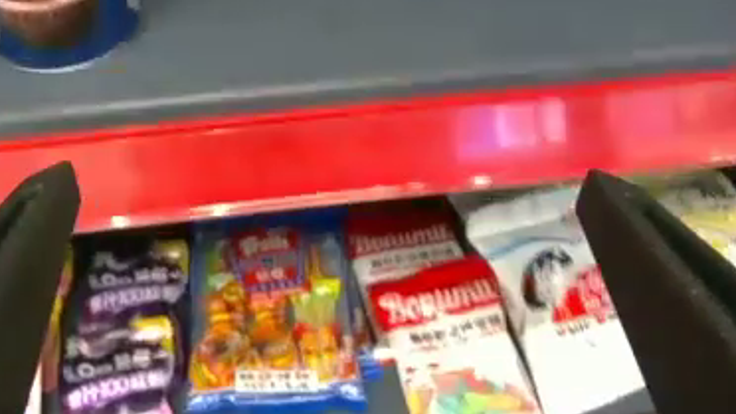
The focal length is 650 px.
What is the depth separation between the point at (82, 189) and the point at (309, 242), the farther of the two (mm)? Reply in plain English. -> Roughly 432mm farther from the camera.
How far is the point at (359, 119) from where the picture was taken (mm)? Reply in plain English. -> About 258mm from the camera.
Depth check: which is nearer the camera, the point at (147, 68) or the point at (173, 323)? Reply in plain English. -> The point at (147, 68), I think.
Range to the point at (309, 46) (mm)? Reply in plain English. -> Around 277mm.
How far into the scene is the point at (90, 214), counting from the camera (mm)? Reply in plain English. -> Close to 249mm.
